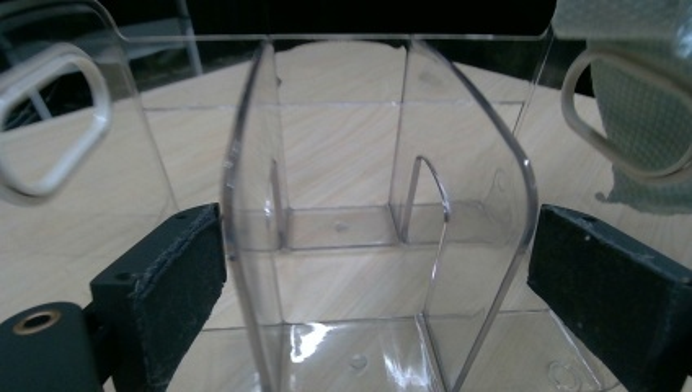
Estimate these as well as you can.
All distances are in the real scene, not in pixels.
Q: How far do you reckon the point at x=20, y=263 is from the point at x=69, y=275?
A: Going straight from the point at x=20, y=263 to the point at x=69, y=275 covers 3.7 centimetres.
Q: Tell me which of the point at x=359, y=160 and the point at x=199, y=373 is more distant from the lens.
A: When the point at x=359, y=160 and the point at x=199, y=373 are compared by camera distance, the farther is the point at x=359, y=160.
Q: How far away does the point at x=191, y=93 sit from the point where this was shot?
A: In camera coordinates, the point at x=191, y=93 has a depth of 19.5 centimetres.
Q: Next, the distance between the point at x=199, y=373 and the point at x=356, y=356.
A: The distance from the point at x=199, y=373 to the point at x=356, y=356 is 7.9 centimetres.
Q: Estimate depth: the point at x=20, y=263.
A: The camera sees the point at x=20, y=263 at a depth of 22.7 centimetres.
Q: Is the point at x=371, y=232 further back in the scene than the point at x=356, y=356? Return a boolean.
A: True
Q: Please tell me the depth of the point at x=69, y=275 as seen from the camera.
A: The distance from the camera to the point at x=69, y=275 is 22.1 centimetres.
